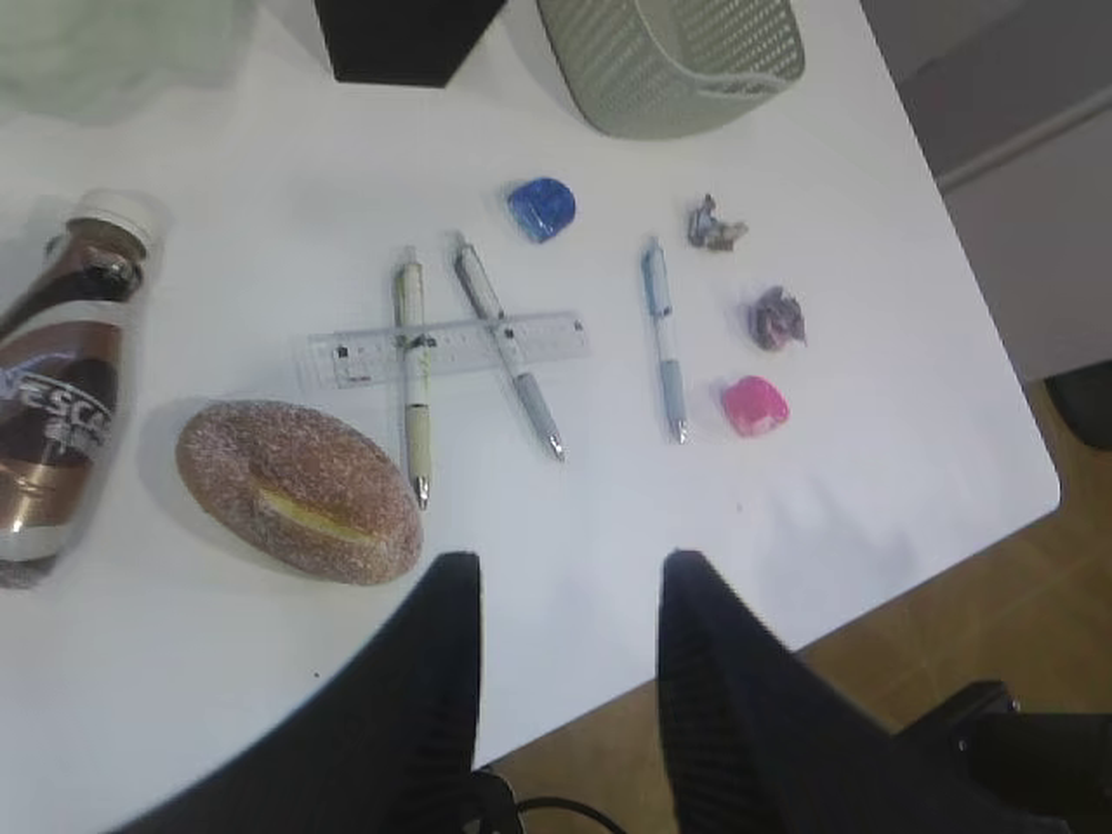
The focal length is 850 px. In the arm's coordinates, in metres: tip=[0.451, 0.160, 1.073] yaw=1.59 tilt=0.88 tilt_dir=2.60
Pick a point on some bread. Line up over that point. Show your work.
Bread: pixel (284, 473)
Spot straight below the gripper: (174, 665)
Offset right in the image ≈ 0.020 m
Offset up in the image ≈ 0.074 m
Image right, in the arm's axes = (cos(yaw), sin(yaw)) = (cos(1.59), sin(1.59)) = (-0.019, 1.000)
Image up, in the arm's axes = (-sin(yaw), cos(yaw)) = (-1.000, -0.019)
Move = offset right × image right + offset up × image up = 0.020 × (-0.019, 1.000) + 0.074 × (-1.000, -0.019) = (-0.074, 0.019) m
Goal = tip + move = (0.451, 0.160) + (-0.074, 0.019) = (0.377, 0.179) m
Distance to move = √((-0.074)² + 0.019²) = 0.076 m
Already lined up (within 0.02 m)? 0.076 ≥ 0.02, so no
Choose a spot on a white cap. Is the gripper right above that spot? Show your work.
White cap: pixel (125, 209)
Spot straight below the gripper: (174, 665)
Offset right in the image ≈ -0.051 m
Offset up in the image ≈ 0.183 m
Image right, in the arm's axes = (cos(yaw), sin(yaw)) = (cos(1.59), sin(1.59)) = (-0.019, 1.000)
Image up, in the arm's axes = (-sin(yaw), cos(yaw)) = (-1.000, -0.019)
Move = offset right × image right + offset up × image up = -0.051 × (-0.019, 1.000) + 0.183 × (-1.000, -0.019) = (-0.182, -0.054) m
Goal = tip + move = (0.451, 0.160) + (-0.182, -0.054) = (0.269, 0.106) m
Distance to move = √((-0.182)² + (-0.054)²) = 0.190 m
Lined up (within 0.02 m)? 0.190 ≥ 0.02, so no
